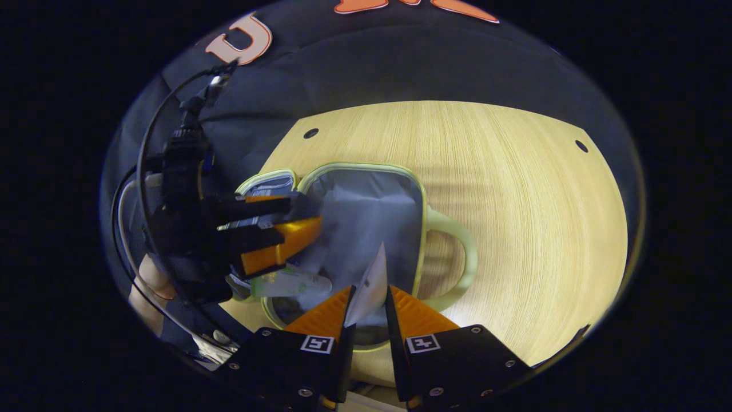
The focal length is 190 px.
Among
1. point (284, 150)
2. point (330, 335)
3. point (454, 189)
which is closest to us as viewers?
point (330, 335)

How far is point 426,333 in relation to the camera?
71mm

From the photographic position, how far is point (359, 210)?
1.032 feet

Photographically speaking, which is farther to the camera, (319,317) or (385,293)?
(385,293)

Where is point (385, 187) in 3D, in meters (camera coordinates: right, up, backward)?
(0.030, 0.043, -0.294)

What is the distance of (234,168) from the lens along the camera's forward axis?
27.66 inches

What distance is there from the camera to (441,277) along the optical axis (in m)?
0.23

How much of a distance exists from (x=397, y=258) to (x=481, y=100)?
0.55 m

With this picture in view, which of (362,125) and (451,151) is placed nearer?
(451,151)

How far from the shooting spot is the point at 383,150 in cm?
38.0

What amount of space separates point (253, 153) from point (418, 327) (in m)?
0.92

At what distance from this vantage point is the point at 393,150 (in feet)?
1.22

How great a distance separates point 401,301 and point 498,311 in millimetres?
188

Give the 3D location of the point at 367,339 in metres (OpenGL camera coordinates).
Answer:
(0.001, -0.188, -0.185)

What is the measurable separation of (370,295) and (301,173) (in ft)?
1.32

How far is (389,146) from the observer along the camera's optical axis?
0.38 meters

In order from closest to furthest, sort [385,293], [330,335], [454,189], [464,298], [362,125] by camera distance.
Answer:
1. [330,335]
2. [385,293]
3. [464,298]
4. [454,189]
5. [362,125]

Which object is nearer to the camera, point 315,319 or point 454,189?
point 315,319

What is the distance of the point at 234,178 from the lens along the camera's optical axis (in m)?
0.71

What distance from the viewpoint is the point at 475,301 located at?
19.1 centimetres

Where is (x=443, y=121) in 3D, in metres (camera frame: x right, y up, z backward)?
(0.188, 0.251, -0.375)

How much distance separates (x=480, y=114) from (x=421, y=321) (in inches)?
21.06

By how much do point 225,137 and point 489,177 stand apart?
3.120ft
